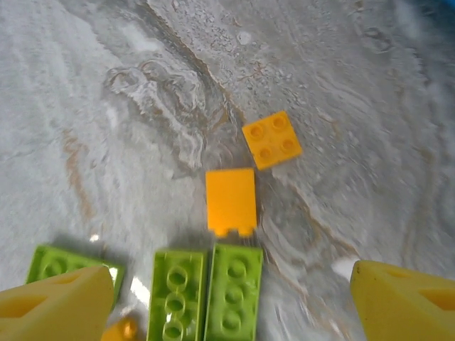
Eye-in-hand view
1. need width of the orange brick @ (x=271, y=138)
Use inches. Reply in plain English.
The orange brick @ (x=271, y=138) is approximately 1.2 inches in width.
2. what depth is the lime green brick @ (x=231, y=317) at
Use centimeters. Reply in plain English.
In camera coordinates, the lime green brick @ (x=231, y=317) has a depth of 17.5 centimeters.
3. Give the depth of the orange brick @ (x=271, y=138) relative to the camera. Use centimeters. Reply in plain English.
The range from the camera to the orange brick @ (x=271, y=138) is 18.5 centimeters.
